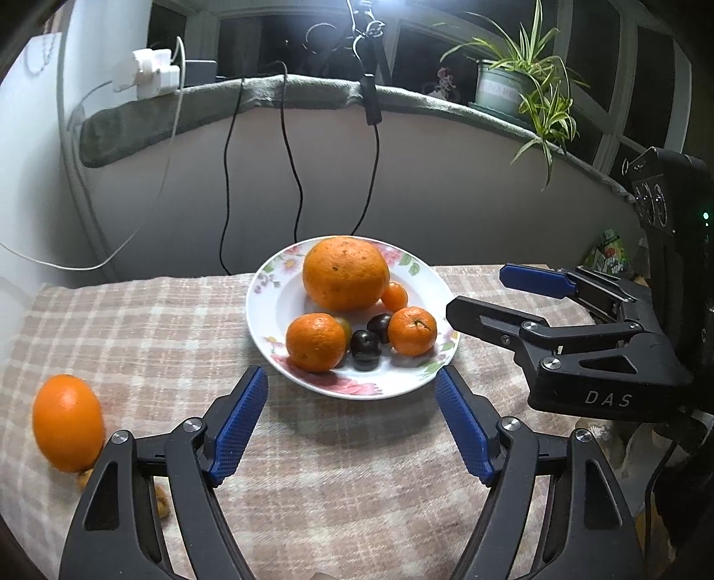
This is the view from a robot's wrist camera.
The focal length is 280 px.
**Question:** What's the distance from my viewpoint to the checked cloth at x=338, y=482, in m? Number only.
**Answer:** 0.146

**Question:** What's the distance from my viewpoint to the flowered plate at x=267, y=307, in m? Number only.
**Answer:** 0.214

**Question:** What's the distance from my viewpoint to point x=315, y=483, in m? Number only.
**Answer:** 0.143

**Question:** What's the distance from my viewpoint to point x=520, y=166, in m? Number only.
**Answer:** 0.373

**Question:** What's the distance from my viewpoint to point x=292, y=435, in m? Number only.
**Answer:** 0.167

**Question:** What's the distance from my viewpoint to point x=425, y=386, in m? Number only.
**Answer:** 0.206

